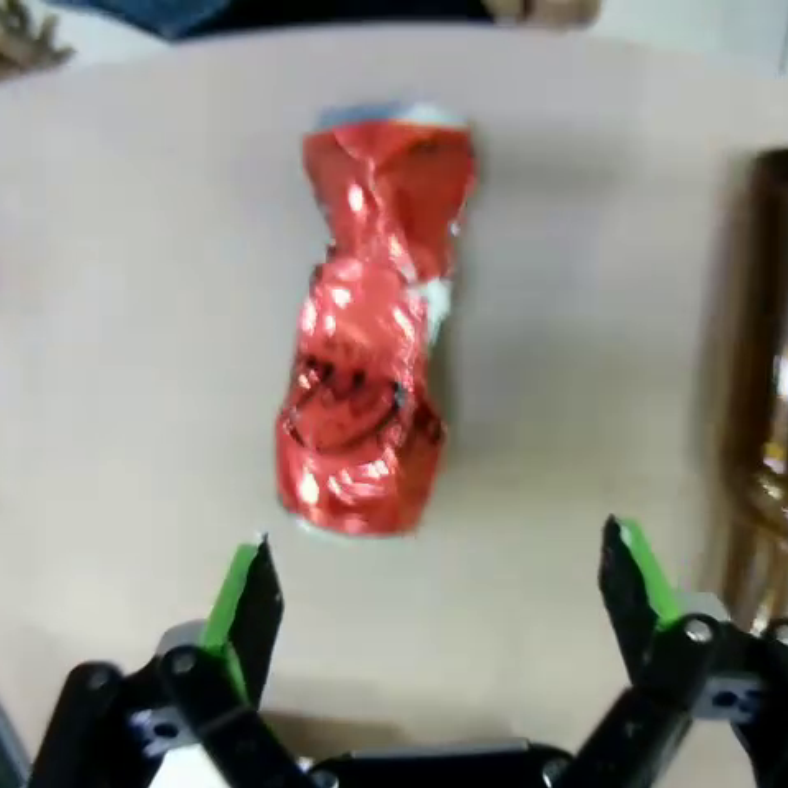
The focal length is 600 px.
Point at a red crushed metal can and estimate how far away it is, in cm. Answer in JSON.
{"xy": [390, 168], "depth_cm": 16.0}
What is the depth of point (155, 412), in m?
0.239
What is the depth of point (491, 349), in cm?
21.3
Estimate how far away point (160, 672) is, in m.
0.096
